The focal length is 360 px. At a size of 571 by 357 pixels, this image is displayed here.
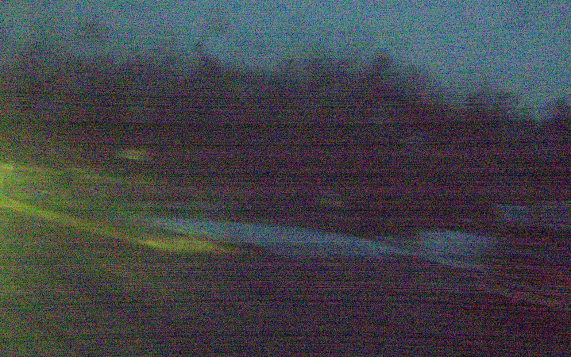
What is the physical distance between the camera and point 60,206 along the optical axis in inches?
425

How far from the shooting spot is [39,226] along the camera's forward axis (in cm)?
890

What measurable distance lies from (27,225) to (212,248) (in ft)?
14.2

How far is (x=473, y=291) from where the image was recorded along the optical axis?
506cm

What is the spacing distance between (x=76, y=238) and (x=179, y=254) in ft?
8.57

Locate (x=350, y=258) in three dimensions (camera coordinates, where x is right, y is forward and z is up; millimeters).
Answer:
(1624, 8900, -1926)

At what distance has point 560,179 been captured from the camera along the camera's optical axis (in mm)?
42925

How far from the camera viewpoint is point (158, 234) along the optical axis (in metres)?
7.22

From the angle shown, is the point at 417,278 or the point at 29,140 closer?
the point at 417,278

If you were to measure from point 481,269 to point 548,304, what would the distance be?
2.75 ft

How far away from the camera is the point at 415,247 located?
12433mm

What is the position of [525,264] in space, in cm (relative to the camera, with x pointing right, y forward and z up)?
(318, 479, -110)

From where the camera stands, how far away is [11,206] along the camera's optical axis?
10018 millimetres

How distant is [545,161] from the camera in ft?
142

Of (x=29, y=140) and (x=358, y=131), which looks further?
(x=358, y=131)

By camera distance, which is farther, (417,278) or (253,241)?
(253,241)

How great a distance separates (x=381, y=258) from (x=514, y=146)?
52.4 m

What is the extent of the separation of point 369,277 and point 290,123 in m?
10.0

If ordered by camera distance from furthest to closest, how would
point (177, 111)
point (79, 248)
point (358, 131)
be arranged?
1. point (177, 111)
2. point (358, 131)
3. point (79, 248)

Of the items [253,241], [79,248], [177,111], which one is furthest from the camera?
[177,111]

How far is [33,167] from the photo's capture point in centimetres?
997

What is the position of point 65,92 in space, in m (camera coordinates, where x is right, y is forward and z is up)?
(-6.20, 10.15, 2.32)

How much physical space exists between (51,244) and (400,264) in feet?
24.5
